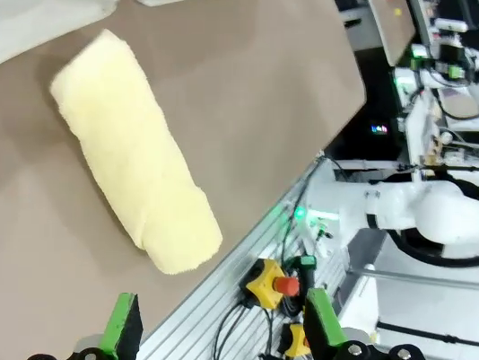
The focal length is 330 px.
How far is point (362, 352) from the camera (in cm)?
9.3
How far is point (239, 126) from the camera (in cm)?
42.7
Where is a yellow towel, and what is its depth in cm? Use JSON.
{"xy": [102, 93], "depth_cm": 22.5}
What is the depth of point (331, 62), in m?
0.623
